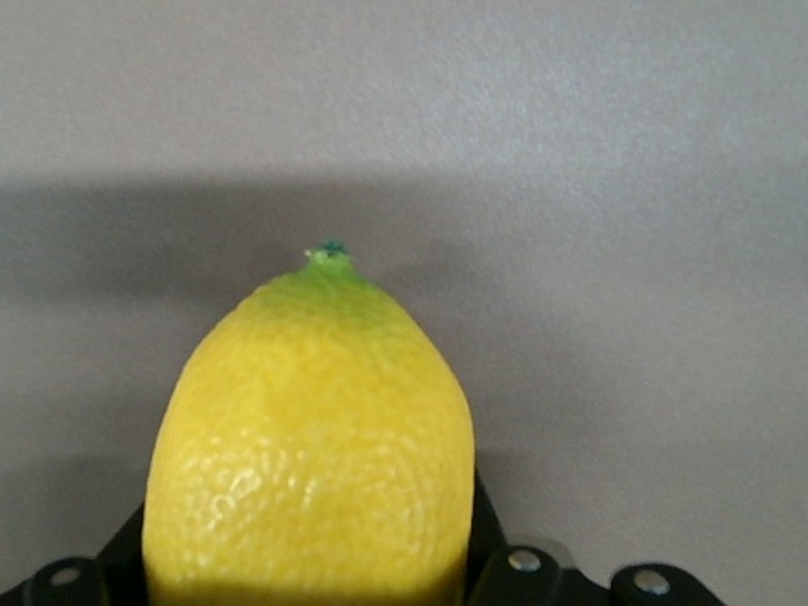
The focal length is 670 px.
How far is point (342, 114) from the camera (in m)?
0.16
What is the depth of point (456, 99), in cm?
15.7
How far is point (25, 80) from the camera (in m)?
0.16
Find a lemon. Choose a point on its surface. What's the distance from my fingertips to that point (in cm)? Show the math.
Where the fingertips would meet: at (320, 494), depth ≈ 16.4 cm
Lemon: at (304, 529), depth ≈ 9.7 cm
Ahead = object depth − fingertip depth = 9.7 − 16.4 = -6.7 cm
Right of the fingertips ≈ 0.2 cm
Down from the fingertips ≈ -1.9 cm
Distance = √(ahead² + right² + down²) = √((-6.7)² + 0.2² + (-1.9)²) = 7.0 cm
